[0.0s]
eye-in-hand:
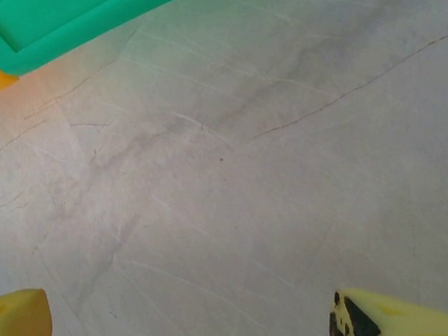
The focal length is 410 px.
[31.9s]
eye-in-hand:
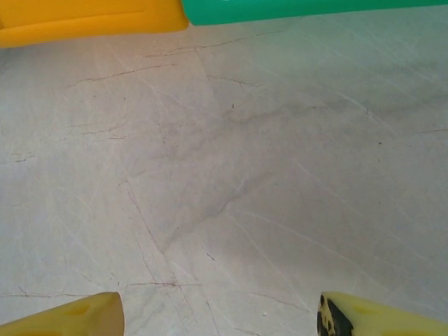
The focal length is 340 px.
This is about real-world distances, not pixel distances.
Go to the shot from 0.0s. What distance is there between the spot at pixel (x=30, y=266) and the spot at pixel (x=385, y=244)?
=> 0.173 metres
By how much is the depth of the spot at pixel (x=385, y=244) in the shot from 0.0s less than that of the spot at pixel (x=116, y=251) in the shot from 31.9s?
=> 0.054 metres
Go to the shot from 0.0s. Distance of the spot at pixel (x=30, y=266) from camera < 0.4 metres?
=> yes
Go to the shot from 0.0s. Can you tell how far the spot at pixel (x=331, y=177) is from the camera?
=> 0.124 metres
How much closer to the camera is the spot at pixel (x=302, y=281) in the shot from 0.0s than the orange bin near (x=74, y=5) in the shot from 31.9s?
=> 0.029 metres
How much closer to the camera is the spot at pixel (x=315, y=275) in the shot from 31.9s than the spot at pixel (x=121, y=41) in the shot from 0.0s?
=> 0.032 metres
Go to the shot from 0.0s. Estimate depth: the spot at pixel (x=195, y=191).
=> 0.150 metres
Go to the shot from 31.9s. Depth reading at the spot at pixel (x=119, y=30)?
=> 0.150 metres
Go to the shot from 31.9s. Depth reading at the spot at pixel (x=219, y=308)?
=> 0.147 metres
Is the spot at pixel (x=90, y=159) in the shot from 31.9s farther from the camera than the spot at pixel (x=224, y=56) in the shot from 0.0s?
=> yes
